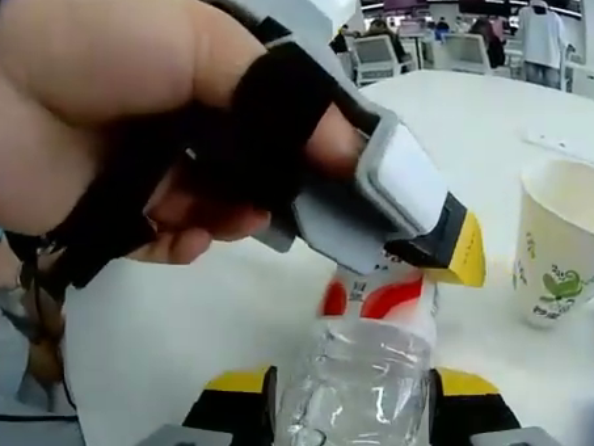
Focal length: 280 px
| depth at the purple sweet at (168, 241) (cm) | can't see any purple sweet |
| lens-to-point at (384, 411) distance (cm) | 7 |
| estimated depth of the cup at (567, 244) (cm) | 7 |
| the point at (466, 114) depth estimate (cm) | 38 |
